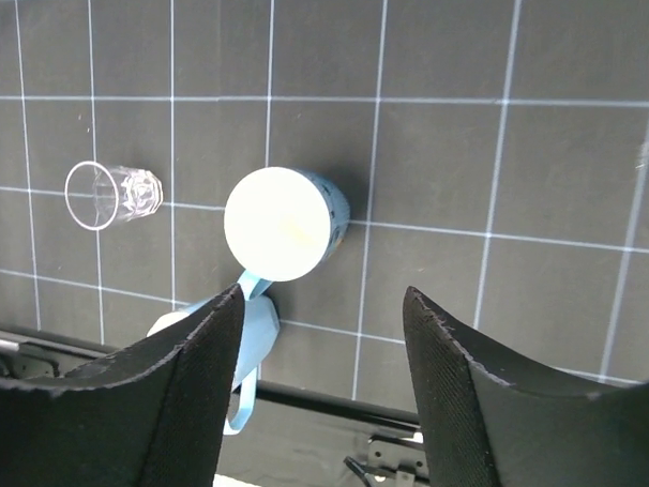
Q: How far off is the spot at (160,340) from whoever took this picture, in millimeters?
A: I'd say 94 mm.
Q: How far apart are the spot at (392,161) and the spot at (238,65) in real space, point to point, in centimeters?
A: Roughly 17.5 cm in a straight line.
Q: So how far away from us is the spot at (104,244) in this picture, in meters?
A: That's 0.486 m.
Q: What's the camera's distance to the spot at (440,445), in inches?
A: Close to 3.9 in.
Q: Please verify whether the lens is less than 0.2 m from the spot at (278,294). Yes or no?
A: No.
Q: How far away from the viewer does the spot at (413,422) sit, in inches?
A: 15.8 in.
